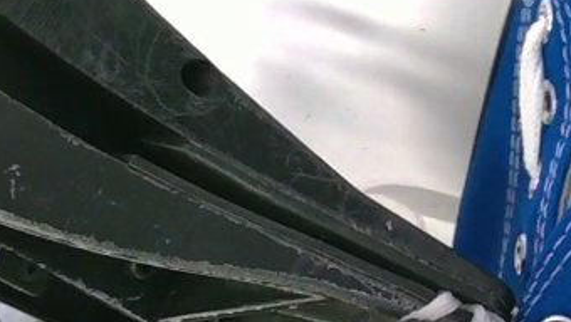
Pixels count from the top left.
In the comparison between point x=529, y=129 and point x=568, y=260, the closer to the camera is point x=568, y=260.
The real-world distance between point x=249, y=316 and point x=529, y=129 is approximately 82 mm.
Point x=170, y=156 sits 151 mm from the camera.
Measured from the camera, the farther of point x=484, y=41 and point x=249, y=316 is point x=484, y=41.
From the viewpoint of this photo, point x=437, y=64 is 233 mm away.
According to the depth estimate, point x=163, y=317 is 174 mm from the camera.
